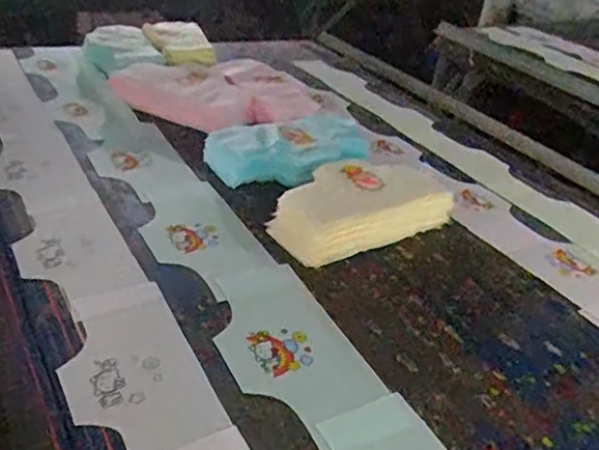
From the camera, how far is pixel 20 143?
110.1cm

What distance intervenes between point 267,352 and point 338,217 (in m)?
0.28

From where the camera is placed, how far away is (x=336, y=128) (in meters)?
1.17

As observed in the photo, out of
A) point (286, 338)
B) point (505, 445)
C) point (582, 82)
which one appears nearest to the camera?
point (505, 445)

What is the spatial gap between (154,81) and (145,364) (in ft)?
2.42

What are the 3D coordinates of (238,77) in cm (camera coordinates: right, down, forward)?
(-13.7, -33.3, 136.2)

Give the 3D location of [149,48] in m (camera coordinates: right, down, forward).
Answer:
(-0.373, -0.440, 1.502)

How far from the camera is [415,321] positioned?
0.85 metres

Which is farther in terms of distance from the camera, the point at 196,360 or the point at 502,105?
the point at 502,105

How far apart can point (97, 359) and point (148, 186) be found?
394 millimetres

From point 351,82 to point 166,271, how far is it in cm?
99.2

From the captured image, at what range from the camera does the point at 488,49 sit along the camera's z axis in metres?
2.02

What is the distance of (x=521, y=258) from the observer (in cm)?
102.2

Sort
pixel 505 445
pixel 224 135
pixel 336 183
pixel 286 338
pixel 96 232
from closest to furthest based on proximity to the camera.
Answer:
pixel 505 445 < pixel 286 338 < pixel 96 232 < pixel 336 183 < pixel 224 135

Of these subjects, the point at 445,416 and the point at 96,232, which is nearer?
the point at 445,416

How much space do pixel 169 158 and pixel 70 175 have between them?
0.585 ft

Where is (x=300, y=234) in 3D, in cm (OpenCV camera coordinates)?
(0.1, 1.5, 94.3)

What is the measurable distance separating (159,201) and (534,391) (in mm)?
631

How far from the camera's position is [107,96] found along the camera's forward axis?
1267 mm

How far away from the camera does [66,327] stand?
74.2 centimetres

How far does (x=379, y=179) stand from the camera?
1040 millimetres

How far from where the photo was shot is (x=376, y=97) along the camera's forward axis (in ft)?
5.38

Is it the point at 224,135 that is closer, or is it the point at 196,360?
the point at 196,360
